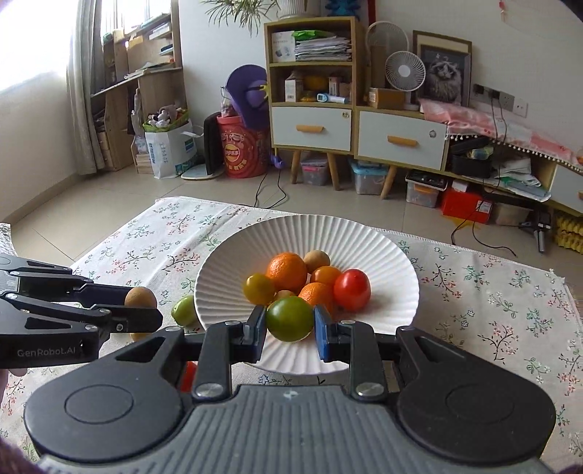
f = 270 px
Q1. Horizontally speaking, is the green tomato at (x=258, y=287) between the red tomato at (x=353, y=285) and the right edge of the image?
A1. no

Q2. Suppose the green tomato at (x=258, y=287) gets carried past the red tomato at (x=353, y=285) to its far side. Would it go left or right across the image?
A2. right

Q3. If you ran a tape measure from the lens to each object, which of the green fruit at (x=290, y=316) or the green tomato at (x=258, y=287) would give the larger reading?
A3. the green tomato

